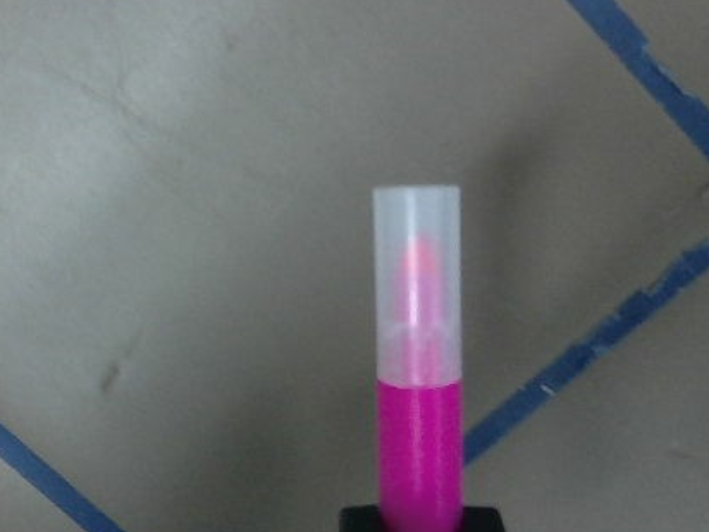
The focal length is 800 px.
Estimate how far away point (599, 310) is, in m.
0.26
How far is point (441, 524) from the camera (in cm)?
14.2
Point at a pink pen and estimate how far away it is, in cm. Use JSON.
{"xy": [415, 216], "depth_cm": 14.5}
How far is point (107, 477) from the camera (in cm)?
28.1
